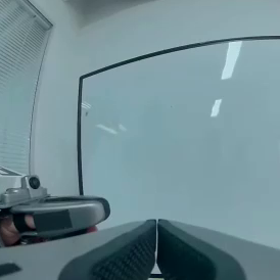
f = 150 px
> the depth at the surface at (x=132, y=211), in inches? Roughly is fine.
about 21 in
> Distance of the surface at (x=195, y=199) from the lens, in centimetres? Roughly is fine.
about 48 cm
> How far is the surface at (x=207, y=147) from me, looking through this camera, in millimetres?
about 497 mm
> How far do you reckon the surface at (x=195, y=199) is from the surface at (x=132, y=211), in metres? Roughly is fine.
about 0.24 m
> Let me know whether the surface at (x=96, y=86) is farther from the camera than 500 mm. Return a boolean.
true
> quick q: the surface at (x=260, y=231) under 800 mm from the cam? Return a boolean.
true
